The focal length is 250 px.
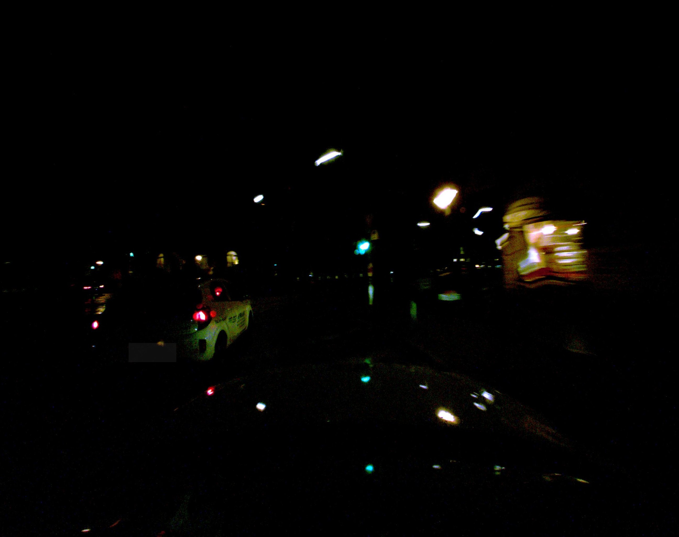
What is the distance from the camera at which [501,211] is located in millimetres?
8936

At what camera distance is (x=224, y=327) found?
13.6 ft

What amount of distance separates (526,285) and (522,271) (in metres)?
0.52

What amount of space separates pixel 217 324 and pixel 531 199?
8.40 metres

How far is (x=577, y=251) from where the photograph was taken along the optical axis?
673 centimetres

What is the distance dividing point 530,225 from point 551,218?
6.66 ft

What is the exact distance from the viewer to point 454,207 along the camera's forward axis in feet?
24.5

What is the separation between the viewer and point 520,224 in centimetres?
721

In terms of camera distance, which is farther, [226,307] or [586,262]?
[586,262]

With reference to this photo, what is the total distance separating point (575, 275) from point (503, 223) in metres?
2.33

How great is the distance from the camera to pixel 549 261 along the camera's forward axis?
25.6 ft

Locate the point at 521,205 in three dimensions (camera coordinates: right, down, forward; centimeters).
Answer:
(512, -176, 735)

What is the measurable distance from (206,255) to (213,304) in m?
32.8

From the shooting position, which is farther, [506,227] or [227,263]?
[227,263]

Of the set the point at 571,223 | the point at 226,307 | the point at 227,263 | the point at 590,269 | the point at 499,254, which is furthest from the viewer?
the point at 227,263

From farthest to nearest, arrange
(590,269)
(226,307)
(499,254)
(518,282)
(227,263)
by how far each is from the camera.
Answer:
(227,263) → (499,254) → (518,282) → (590,269) → (226,307)

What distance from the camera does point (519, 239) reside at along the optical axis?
8.54m

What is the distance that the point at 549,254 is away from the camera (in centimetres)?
781

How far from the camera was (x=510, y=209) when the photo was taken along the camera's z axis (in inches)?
300

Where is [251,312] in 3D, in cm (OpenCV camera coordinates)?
(-229, 111, 626)

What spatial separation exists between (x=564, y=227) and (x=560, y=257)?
1028 millimetres

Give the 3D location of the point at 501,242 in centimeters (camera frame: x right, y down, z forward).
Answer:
(562, -84, 905)
